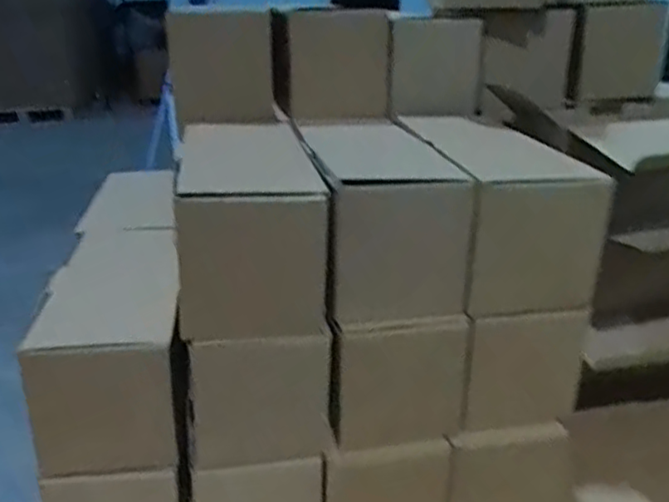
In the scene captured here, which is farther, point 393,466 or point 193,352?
point 393,466

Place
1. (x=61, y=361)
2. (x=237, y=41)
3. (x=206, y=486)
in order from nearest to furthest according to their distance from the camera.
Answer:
(x=61, y=361) < (x=206, y=486) < (x=237, y=41)

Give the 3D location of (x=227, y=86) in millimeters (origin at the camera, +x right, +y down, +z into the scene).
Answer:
(-92, -142, 556)

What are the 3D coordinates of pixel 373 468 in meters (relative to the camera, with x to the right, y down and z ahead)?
(0.028, 0.158, 0.467)

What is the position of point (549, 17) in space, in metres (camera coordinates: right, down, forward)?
(0.209, -0.226, 0.624)

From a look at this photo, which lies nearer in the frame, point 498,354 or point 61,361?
point 61,361

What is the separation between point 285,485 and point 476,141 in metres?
0.33

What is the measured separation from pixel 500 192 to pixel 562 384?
0.574ft

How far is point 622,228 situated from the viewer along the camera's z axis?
583 mm

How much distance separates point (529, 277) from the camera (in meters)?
0.43

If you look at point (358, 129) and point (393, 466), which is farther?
point (358, 129)

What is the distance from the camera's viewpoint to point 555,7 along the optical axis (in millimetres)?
621

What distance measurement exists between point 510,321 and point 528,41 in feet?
1.06

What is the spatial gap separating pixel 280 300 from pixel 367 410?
103 mm

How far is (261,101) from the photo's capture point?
0.62 metres

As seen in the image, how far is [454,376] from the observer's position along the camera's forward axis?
0.46m

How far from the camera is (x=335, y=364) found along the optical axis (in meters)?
0.43

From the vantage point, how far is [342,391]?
0.44m

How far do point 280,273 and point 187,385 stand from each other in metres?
0.10

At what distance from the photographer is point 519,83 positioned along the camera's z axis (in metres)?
0.65

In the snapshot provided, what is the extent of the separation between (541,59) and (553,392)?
0.34m

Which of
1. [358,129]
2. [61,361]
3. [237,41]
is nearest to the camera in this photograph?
[61,361]

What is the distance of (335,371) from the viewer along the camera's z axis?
43.2 cm
